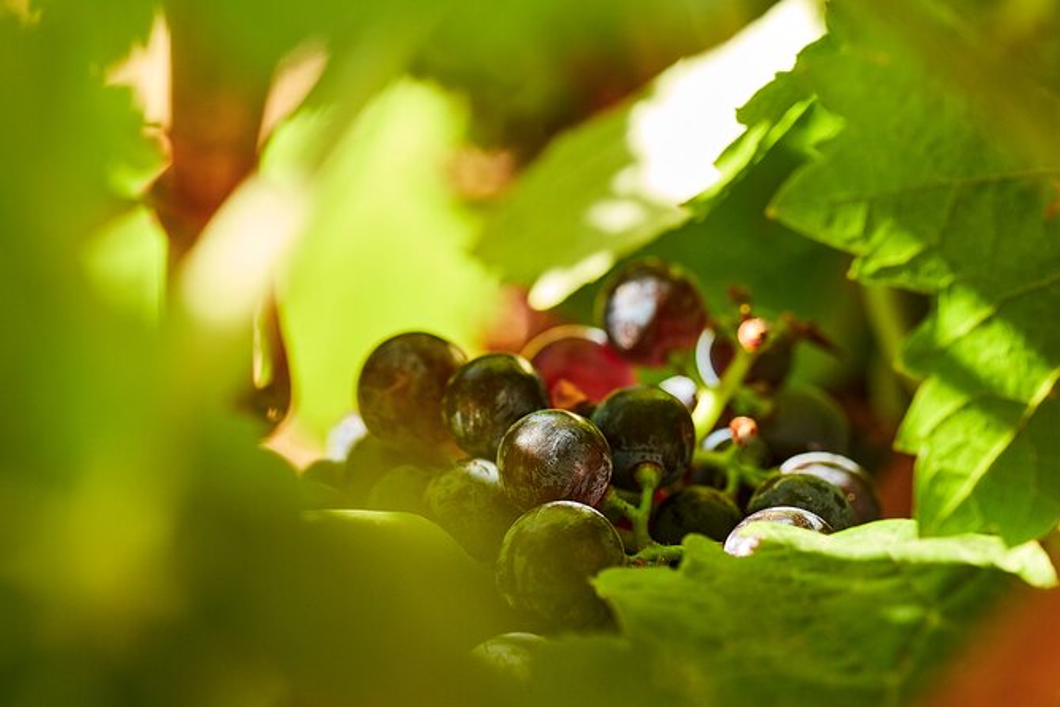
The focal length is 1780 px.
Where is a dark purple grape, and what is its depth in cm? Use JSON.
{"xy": [558, 563], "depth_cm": 18.2}
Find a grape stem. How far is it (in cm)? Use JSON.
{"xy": [721, 392], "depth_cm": 22.6}
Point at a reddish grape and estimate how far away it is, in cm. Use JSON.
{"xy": [577, 365], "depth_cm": 24.4}
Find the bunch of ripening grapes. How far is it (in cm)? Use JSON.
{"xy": [601, 441], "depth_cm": 19.8}
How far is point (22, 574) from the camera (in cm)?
13.4
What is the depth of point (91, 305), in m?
0.132
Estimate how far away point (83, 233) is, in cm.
13.4
